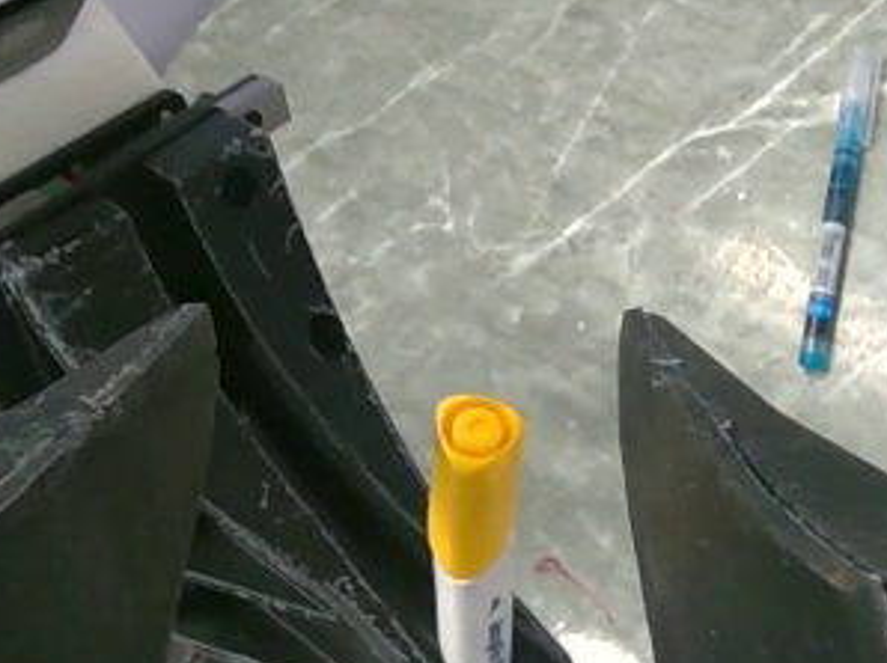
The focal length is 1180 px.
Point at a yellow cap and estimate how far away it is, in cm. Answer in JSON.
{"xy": [477, 432], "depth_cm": 15.7}
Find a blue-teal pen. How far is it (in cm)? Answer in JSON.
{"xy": [867, 69], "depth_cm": 49.6}
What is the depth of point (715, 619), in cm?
9.5
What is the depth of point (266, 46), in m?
0.705
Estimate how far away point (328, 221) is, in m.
0.621
